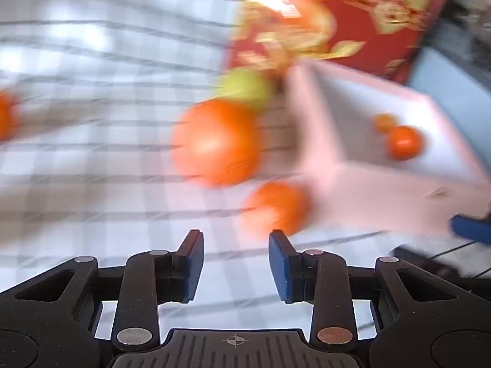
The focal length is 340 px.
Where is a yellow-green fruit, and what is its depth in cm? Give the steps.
Pixel: (245, 87)
Edges: (219, 79), (273, 94)
Apparent span = √((273 − 219)² + (94 − 79)²) = 56 px
True span ≈ 5.7 cm
Distance from the camera = focal length × true span / apparent span = 340 × 5.7 / 56 = 34.6 cm
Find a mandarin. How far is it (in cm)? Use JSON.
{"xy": [405, 142], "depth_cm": 36.8}
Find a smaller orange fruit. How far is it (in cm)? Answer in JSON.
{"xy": [386, 122], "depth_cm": 41.4}
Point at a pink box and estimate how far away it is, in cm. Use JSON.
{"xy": [393, 192], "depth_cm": 24.9}
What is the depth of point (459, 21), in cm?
41.5
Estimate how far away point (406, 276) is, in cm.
8.4
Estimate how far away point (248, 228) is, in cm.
25.8
